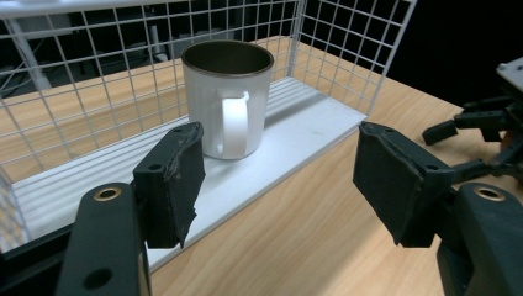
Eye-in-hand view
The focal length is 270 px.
What's the range from the camera to the mug? Answer: Roughly 22.0 centimetres.
Determine the physical width of the mug. Answer: Roughly 7.7 centimetres.
